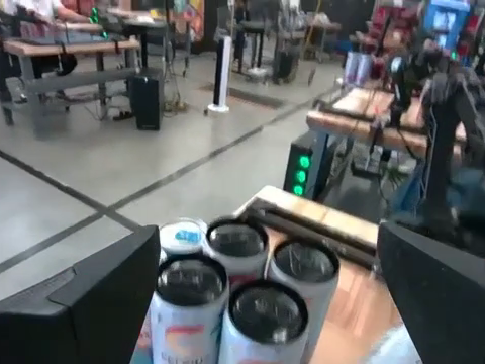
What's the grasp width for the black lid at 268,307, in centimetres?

My estimate is 5.1 centimetres.

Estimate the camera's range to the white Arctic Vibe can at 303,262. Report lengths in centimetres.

Roughly 25.8 centimetres from the viewpoint.

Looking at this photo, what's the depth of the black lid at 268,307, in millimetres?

About 214 millimetres.

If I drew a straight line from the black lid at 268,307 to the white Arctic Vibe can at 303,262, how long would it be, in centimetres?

Around 5.7 centimetres, point to point.

